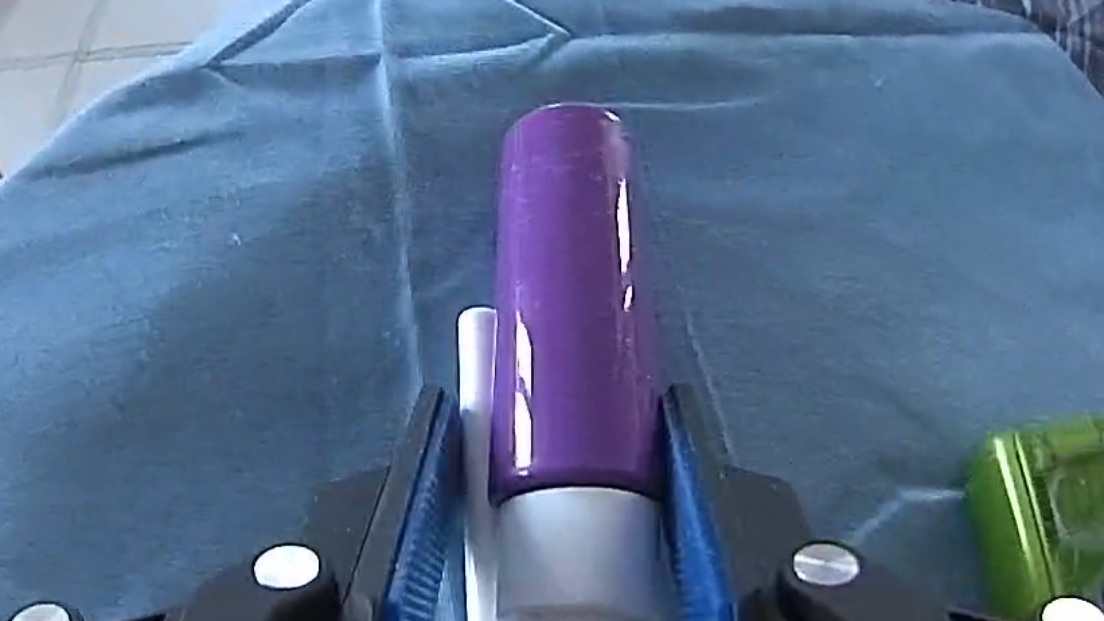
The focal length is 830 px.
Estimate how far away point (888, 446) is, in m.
0.135
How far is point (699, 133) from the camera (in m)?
0.178
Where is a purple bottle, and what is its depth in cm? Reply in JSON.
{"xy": [573, 444], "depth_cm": 10.5}
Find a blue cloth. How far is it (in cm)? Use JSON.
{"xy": [916, 238], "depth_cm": 16.5}
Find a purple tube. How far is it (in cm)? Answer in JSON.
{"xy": [573, 335], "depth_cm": 11.9}
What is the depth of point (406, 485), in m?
0.089
